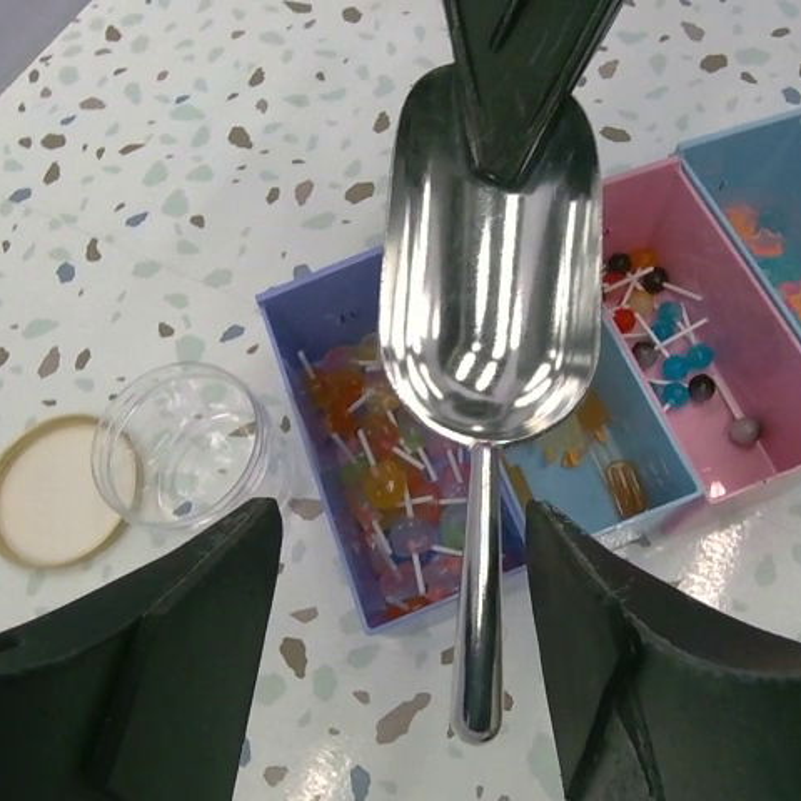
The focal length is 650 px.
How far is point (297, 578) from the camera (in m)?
0.33
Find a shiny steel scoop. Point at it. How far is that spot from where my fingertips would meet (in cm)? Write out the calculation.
Where the fingertips would meet: pixel (400, 513), depth ~ 14.8 cm
Shiny steel scoop: pixel (491, 284), depth ~ 17.3 cm
Ahead = object depth - fingertip depth = 17.3 - 14.8 = 2.5 cm
Right of the fingertips ~ 2.3 cm
Down from the fingertips ~ -5.7 cm
Distance = sqrt(ahead**2 + right**2 + down**2) = sqrt(2.5**2 + 2.3**2 + (-5.7)**2) = 6.6 cm
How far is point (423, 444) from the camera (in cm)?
33.9
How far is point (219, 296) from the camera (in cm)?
40.4
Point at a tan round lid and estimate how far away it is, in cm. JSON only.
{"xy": [52, 491], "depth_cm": 35.8}
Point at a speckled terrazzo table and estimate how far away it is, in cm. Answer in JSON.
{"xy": [144, 201], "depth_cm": 43.8}
